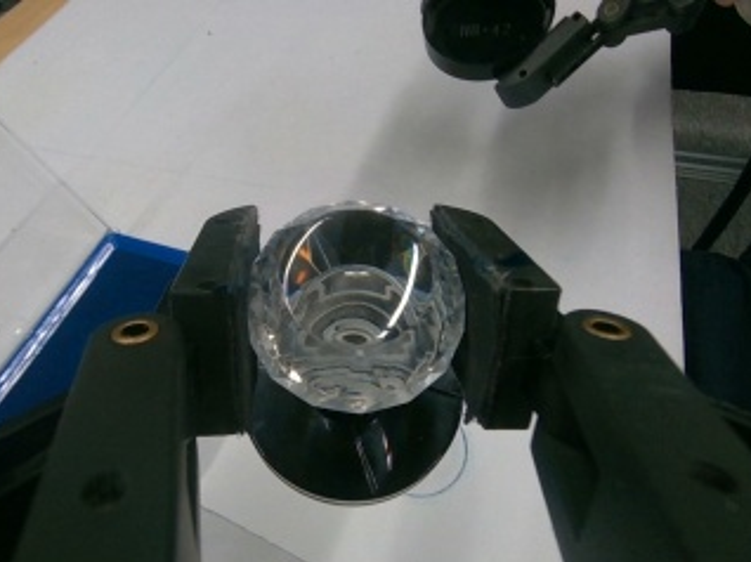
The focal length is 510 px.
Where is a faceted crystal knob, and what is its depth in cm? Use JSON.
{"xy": [355, 286], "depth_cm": 9.5}
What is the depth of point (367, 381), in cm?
8.7
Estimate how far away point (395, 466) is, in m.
0.105
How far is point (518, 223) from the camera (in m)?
0.267
